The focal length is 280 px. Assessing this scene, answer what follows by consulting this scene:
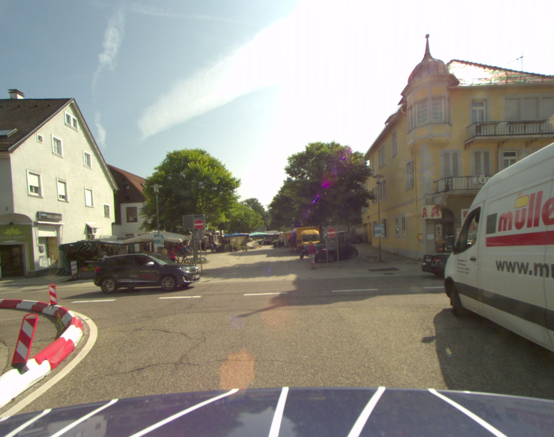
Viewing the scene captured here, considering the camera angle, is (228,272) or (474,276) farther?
(228,272)

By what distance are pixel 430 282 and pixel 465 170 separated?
1021 cm

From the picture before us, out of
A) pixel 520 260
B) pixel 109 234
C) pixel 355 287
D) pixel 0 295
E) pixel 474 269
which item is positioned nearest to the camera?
pixel 520 260

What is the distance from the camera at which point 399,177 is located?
21941 millimetres

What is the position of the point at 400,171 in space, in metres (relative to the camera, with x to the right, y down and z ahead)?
(9.33, -3.47, 21.43)

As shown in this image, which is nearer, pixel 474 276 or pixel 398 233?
pixel 474 276

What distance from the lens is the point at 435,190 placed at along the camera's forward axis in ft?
56.1

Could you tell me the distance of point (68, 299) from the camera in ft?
37.4

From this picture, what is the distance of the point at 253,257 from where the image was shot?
1136 inches

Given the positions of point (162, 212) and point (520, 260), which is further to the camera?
point (162, 212)

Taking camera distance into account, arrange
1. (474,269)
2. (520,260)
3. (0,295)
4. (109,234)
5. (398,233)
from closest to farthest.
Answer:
(520,260) < (474,269) < (0,295) < (398,233) < (109,234)

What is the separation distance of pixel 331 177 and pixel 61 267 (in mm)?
19720

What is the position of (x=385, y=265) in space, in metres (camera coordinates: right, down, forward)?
(6.59, 2.85, 16.80)

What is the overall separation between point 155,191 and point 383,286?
57.9ft

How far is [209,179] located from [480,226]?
20.0 m

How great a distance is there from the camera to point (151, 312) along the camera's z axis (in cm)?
813

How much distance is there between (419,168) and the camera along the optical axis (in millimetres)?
17995

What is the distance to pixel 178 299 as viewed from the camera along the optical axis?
32.7 ft

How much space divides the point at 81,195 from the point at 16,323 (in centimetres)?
1873

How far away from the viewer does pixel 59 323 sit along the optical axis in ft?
22.9

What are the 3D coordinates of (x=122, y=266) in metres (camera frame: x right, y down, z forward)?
(-6.54, 2.06, 12.16)

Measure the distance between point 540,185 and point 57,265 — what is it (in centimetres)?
2570

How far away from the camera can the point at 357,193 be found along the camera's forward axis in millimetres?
22536
